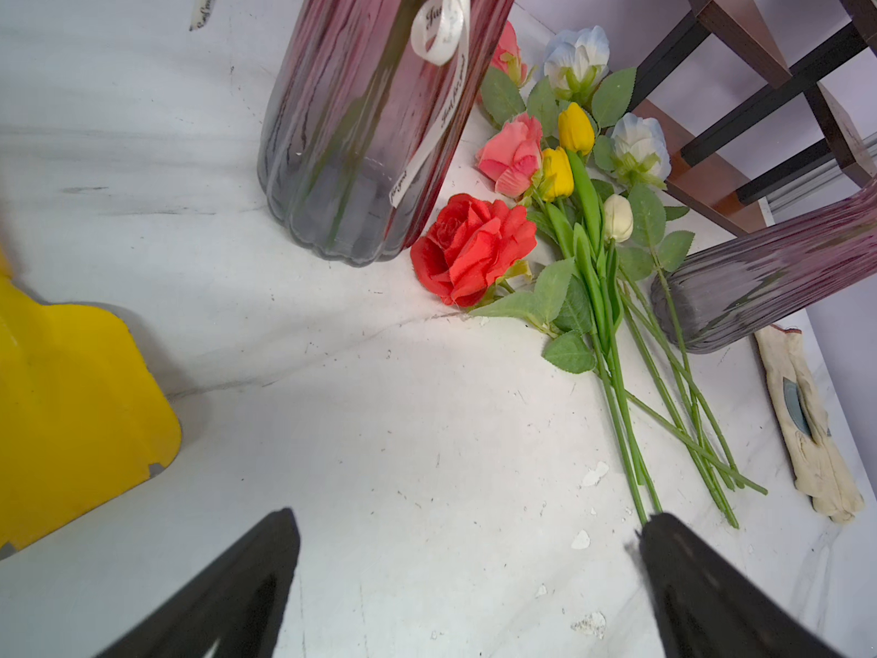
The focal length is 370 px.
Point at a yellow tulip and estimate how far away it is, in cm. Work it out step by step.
Location: (574, 127)
Opposite edges: (575, 103), (577, 151)
Apparent size = sqrt((577 - 575)^2 + (151 - 103)^2) = 48 px
True size: about 4.6 cm
Depth = focal length * true size / apparent size = 370 * 4.6 / 48 = 35.5 cm
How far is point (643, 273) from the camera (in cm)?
39.1
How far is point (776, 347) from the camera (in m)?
0.528
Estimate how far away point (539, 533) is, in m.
0.248
